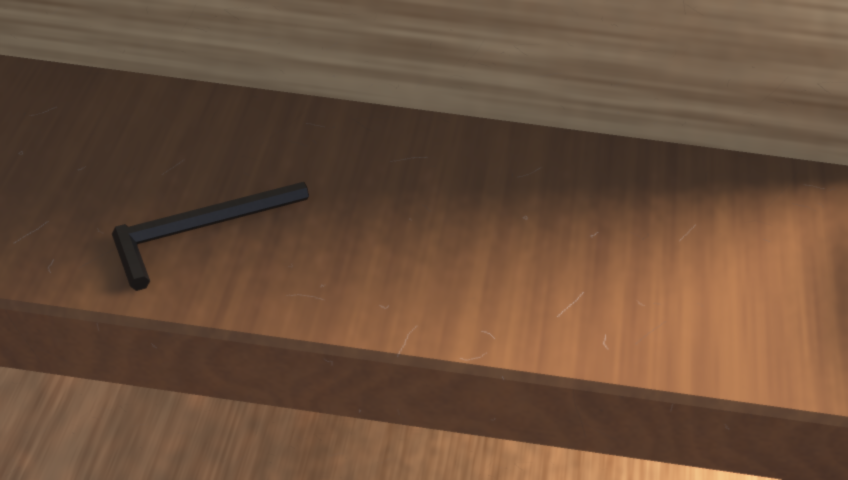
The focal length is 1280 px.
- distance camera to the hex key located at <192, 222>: 366 mm
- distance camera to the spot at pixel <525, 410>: 344 mm
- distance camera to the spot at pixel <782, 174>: 393 mm
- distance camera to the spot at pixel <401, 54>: 397 mm
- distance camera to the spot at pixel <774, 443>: 337 mm
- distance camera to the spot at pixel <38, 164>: 388 mm
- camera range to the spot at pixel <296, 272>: 359 mm
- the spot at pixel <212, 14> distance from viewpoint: 399 mm
